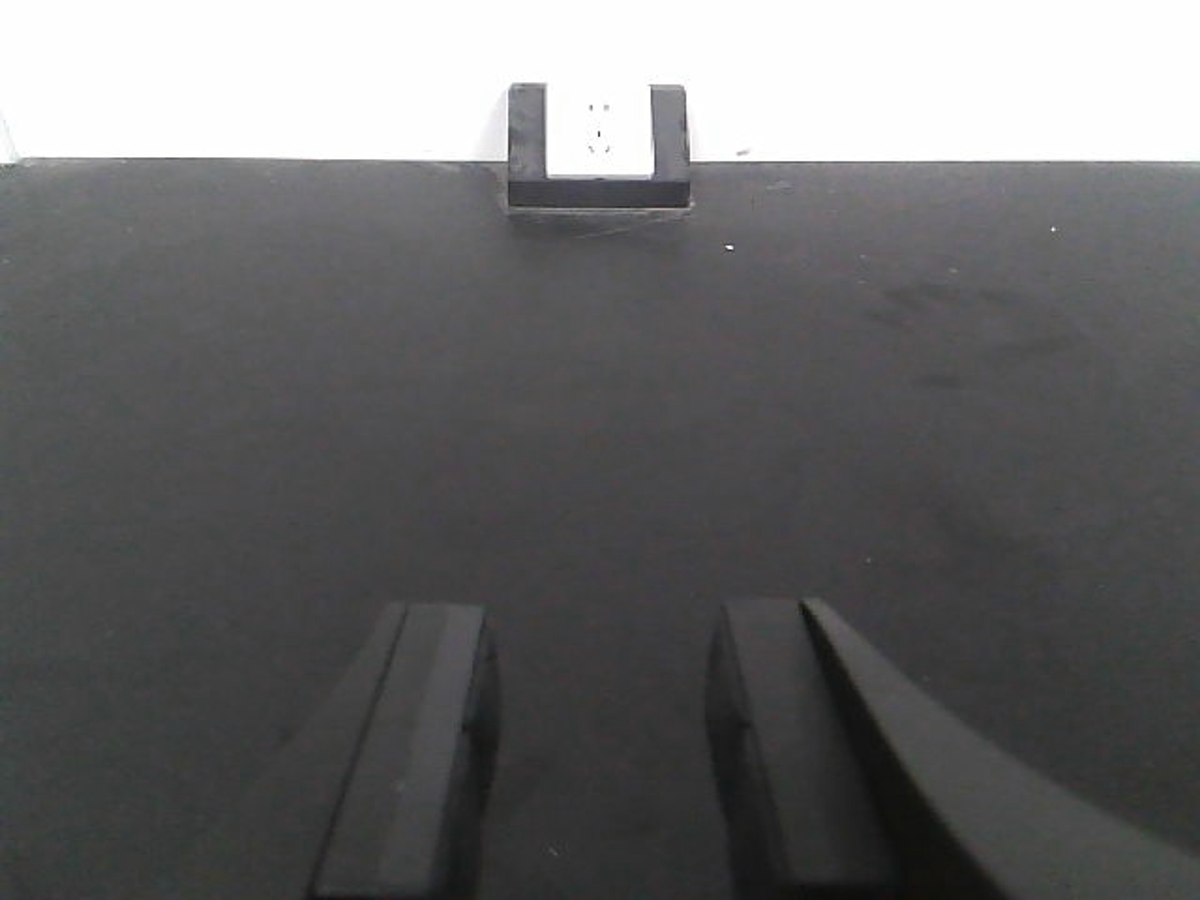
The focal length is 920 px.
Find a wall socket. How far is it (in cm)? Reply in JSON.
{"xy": [597, 122], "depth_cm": 73.3}
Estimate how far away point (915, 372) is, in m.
0.573
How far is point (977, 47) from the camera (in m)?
0.750
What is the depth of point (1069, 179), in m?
0.785
